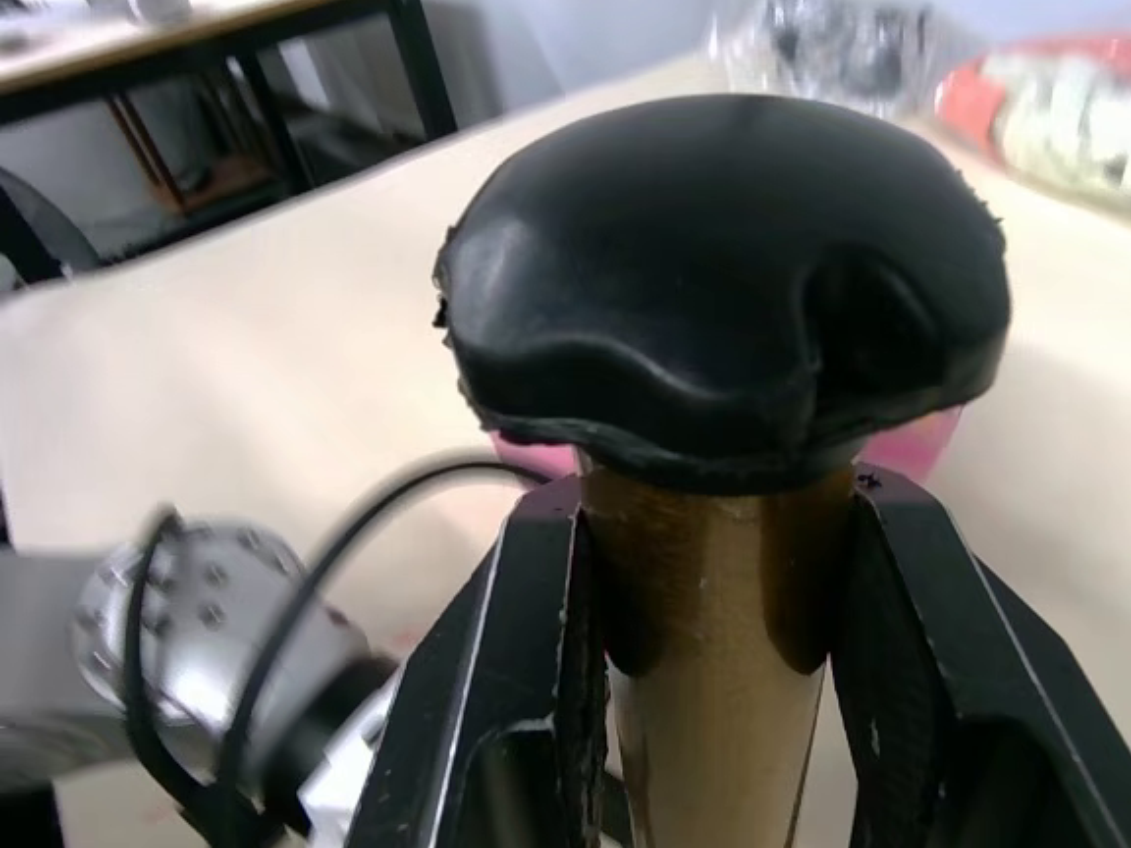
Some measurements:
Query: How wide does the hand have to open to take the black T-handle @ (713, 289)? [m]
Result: 0.047 meters
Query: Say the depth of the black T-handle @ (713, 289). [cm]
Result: 5.8 centimeters
